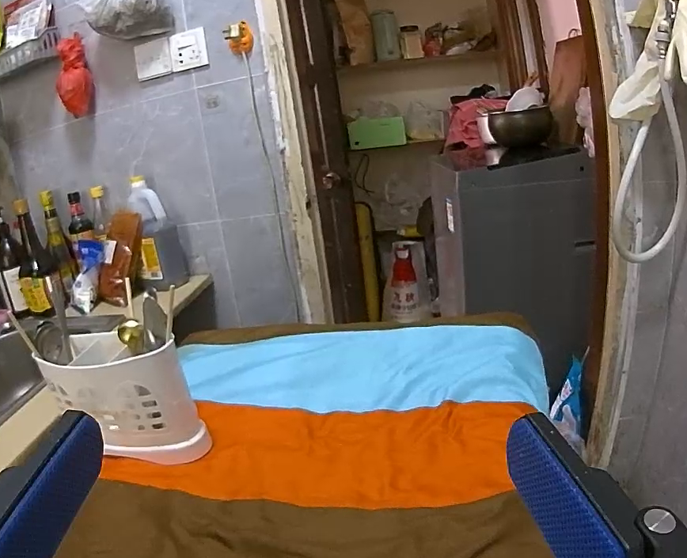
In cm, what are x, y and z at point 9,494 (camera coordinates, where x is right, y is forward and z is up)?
(-6.3, 7.0, -4.2)

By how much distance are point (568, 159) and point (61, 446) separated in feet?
4.665

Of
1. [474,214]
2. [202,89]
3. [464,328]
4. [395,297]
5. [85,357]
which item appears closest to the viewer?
[85,357]

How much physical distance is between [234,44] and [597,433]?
129.6cm

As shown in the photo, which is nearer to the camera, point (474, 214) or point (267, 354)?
point (267, 354)

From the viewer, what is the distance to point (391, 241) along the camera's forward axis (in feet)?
7.091

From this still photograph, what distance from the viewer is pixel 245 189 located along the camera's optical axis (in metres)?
1.011

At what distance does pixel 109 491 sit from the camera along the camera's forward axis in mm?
406

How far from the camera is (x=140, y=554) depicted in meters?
0.332

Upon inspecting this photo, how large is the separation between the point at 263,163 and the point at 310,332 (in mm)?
461

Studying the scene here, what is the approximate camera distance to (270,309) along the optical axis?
1.097 m

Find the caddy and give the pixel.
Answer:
[134,398]

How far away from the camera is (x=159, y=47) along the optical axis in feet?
2.982

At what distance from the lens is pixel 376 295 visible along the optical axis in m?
2.128

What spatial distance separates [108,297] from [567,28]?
164.9 centimetres

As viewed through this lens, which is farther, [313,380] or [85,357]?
[313,380]

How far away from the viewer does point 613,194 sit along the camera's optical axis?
94.2 cm

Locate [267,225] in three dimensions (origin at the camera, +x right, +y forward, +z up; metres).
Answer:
(-0.162, 1.034, 0.114)
